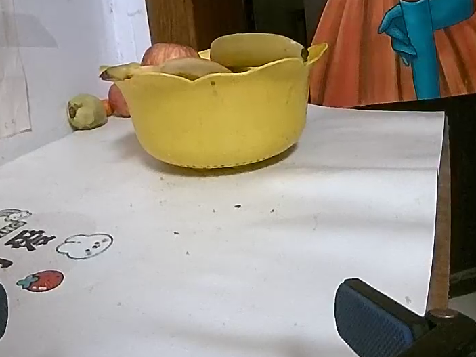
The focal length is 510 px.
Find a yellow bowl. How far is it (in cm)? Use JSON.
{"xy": [216, 120], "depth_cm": 42.7}
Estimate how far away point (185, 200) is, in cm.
42.3
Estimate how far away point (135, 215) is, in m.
0.406
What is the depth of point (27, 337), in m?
0.260
